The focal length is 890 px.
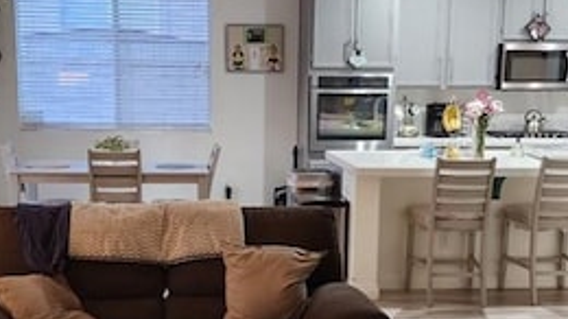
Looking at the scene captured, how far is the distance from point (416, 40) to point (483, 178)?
2811mm

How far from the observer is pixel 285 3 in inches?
328

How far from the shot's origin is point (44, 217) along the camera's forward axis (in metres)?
3.55

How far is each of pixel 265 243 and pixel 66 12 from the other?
17.0 ft

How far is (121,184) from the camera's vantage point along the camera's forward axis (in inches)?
235

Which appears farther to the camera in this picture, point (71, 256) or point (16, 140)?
point (16, 140)

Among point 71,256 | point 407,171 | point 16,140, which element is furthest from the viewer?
point 16,140

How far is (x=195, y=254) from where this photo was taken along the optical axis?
142 inches

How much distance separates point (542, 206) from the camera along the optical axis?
226 inches

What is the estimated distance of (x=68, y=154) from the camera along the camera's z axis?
8223 mm

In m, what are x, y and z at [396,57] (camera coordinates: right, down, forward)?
(1.00, -0.90, 8.07)

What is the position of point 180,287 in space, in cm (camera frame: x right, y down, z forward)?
(-42, 52, 358)

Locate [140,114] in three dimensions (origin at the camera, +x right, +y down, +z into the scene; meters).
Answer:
(-1.34, -0.41, 8.35)

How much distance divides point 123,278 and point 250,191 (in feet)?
16.1

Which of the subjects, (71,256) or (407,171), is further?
(407,171)

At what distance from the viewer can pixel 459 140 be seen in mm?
8117

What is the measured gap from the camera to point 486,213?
5.68 m

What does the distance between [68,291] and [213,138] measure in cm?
500

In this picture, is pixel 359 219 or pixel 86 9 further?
pixel 86 9

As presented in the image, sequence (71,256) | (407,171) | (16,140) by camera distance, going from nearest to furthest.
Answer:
(71,256) → (407,171) → (16,140)

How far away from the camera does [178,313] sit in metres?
3.55

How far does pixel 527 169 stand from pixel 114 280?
3.23 metres

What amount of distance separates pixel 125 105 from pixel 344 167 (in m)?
2.98
